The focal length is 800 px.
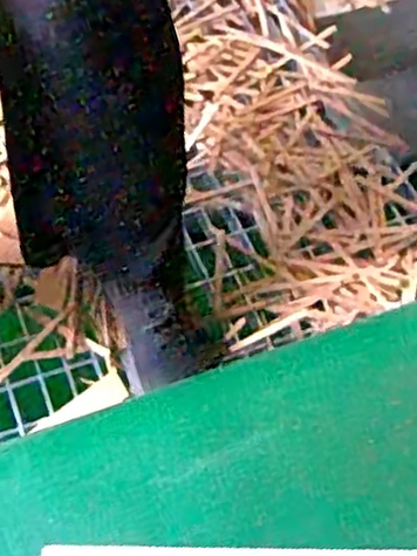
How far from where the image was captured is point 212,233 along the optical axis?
3.540ft

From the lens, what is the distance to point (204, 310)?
3.306 feet

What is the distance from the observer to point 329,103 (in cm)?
122.3

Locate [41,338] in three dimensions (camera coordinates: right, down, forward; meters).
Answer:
(-0.206, 0.075, 0.984)

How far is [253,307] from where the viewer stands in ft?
3.346

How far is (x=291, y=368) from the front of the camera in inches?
47.53

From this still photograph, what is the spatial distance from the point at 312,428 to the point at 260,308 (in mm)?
215

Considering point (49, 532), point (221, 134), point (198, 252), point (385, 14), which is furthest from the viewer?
point (385, 14)

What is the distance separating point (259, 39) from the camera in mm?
1292

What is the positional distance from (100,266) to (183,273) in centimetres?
10.6

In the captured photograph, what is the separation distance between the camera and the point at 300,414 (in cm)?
114.4

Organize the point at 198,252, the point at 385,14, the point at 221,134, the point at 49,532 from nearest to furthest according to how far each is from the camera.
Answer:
the point at 49,532 < the point at 198,252 < the point at 221,134 < the point at 385,14

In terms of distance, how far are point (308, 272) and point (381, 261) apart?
0.098 m

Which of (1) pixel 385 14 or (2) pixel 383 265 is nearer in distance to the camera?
(2) pixel 383 265

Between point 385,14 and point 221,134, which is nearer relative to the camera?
point 221,134

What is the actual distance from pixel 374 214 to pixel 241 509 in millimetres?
430

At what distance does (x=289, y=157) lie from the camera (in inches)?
45.05

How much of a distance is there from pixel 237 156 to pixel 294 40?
0.874 ft

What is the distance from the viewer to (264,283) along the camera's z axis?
3.410 feet

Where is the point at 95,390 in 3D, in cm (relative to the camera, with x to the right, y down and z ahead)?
(-13.5, 13.4, 94.8)

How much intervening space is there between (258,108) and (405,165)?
0.229 m

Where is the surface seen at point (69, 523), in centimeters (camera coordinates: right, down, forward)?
(-15.9, 28.2, 90.2)

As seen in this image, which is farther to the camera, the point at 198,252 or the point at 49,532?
the point at 198,252
